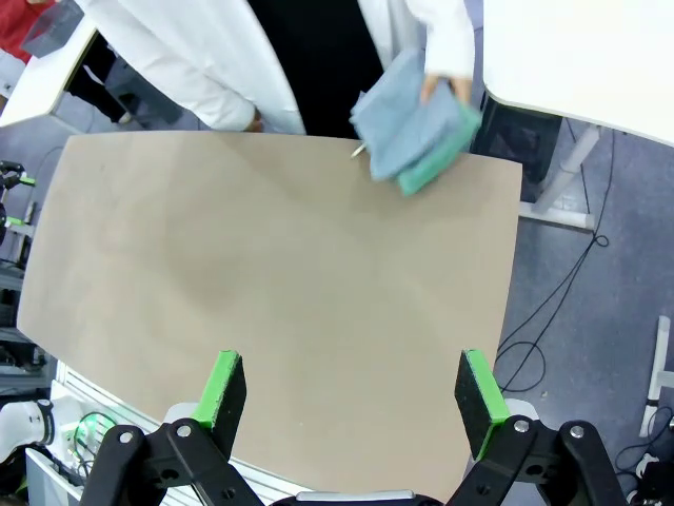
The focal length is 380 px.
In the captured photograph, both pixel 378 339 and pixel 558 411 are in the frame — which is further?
pixel 558 411

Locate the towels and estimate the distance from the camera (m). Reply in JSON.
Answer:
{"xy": [413, 133], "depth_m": 0.541}

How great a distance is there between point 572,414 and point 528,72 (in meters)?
1.253

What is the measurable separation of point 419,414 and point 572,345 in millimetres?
1064

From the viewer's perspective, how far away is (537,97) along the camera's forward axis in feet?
1.975

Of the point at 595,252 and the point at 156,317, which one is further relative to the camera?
the point at 595,252

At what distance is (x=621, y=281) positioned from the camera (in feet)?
4.097

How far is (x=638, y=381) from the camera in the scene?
1150 mm

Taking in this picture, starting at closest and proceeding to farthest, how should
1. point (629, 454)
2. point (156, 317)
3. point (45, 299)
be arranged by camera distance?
point (156, 317)
point (45, 299)
point (629, 454)

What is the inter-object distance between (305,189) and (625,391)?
1.457m

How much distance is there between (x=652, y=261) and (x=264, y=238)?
1558mm

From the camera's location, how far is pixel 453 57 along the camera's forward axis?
1.573 ft

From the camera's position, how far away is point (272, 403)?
602mm

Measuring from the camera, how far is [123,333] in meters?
0.706

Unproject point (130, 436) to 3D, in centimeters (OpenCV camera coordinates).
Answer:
(-5.7, 4.8, 8.6)

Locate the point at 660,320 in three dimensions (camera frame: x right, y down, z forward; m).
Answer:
(1.321, 0.243, 1.149)

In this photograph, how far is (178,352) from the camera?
0.665 m

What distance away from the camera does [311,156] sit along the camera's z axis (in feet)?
2.226
